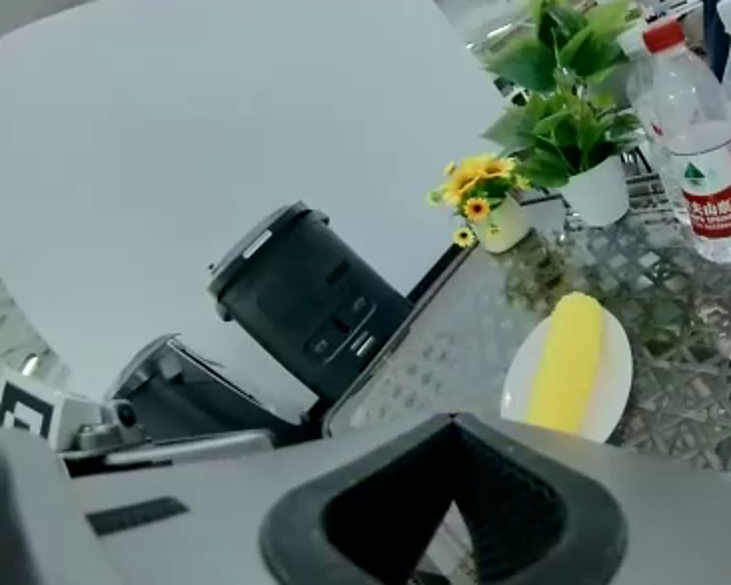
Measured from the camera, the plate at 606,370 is 7.5 inches away.
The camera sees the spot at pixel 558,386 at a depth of 8.0 inches.
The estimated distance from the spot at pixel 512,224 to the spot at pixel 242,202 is 66.2 inches.
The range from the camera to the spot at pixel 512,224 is 18.3 inches.
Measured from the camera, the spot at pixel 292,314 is 48.3 inches away.
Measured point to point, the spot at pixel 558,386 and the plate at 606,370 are 1.8 inches apart.
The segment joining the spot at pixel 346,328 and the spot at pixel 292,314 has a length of 8.7 inches.
